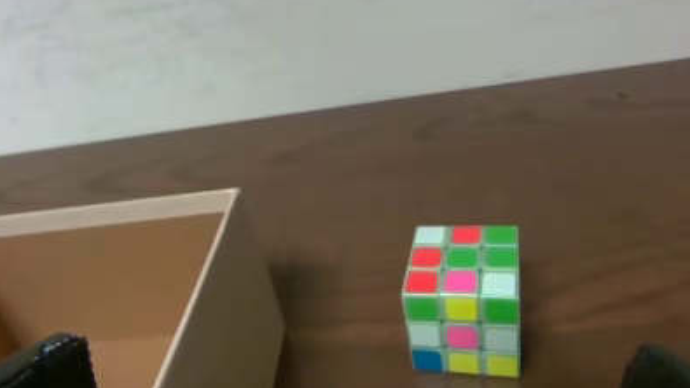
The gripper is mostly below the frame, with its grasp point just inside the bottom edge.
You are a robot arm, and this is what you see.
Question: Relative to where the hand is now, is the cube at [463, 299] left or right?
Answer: right

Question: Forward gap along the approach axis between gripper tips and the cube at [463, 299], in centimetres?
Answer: 14.6

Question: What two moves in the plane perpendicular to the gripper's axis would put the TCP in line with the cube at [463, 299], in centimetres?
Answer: 5.2 right, 9.1 down

